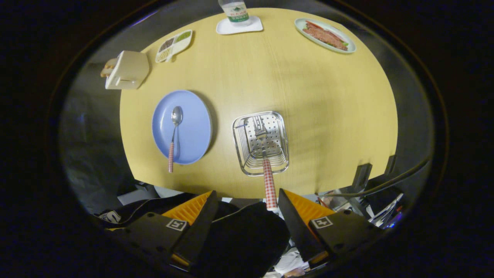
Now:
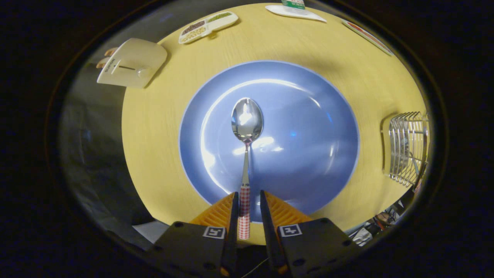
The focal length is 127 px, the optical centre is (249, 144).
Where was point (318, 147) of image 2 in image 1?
[201, 129]
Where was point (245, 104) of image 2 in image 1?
[176, 108]
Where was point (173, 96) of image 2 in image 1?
[153, 99]
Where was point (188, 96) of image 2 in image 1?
[159, 100]
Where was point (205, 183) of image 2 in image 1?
[161, 143]
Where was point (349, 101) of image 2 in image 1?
[225, 105]
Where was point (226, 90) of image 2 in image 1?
[171, 102]
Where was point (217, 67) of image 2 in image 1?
[171, 86]
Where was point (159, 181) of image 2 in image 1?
[143, 145]
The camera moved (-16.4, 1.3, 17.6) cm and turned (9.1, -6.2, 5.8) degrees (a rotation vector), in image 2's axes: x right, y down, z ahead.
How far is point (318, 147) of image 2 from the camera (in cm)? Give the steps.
In image 1: (201, 129)
Lens distortion: too large to triangulate
Depth ≈ 12.7 cm
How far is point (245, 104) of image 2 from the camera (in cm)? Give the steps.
In image 1: (176, 108)
Lens distortion: too large to triangulate
Depth ≈ 14.1 cm
